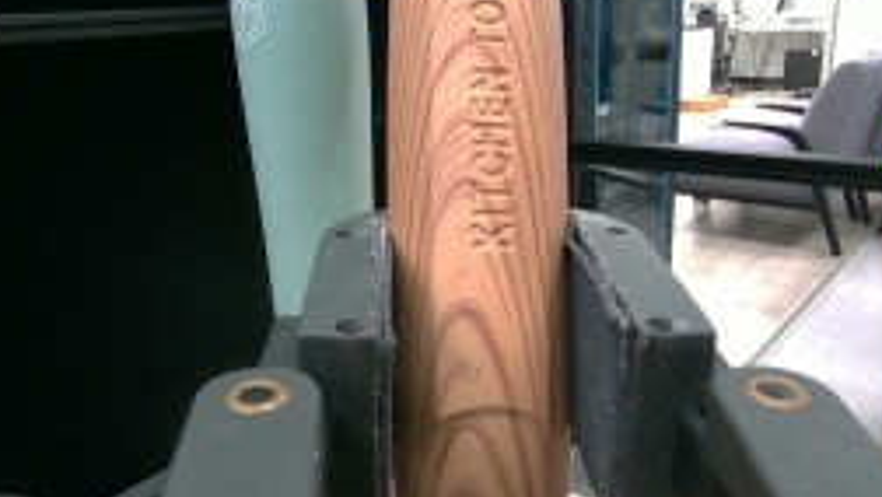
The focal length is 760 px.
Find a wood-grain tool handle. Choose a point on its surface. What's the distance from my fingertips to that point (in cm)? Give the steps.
Where the fingertips would meet: at (492, 299), depth: about 11.2 cm
Wood-grain tool handle: at (477, 141), depth: about 9.6 cm
Ahead = object depth - fingertip depth = 9.6 - 11.2 = -1.6 cm
Right of the fingertips: about -0.3 cm
Down from the fingertips: about -2.1 cm
Straight-line distance = sqrt(ahead^2 + right^2 + down^2) = sqrt((-1.6)^2 + (-0.3)^2 + (-2.1)^2) = 2.7 cm
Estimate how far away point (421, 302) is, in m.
0.10
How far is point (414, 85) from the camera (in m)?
0.10
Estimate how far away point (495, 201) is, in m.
0.10
